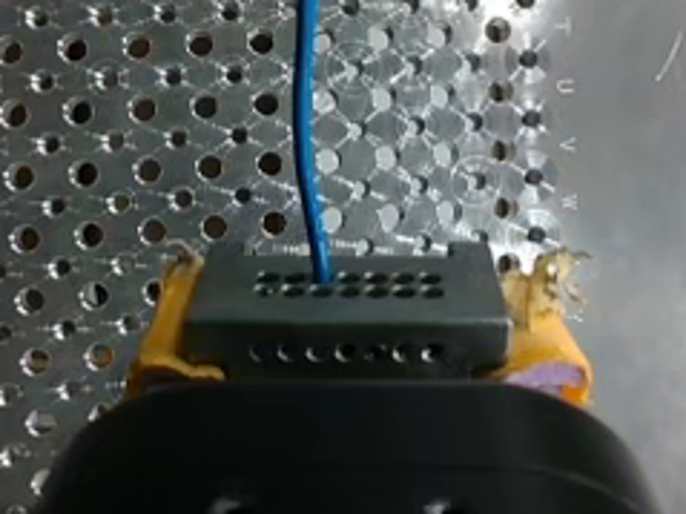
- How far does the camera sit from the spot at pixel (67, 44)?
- About 279 mm.
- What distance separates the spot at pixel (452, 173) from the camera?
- 295 mm or so.
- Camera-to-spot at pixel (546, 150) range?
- 298 mm from the camera.
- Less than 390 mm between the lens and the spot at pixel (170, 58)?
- yes
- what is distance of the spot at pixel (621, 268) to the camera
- Close to 304 mm.
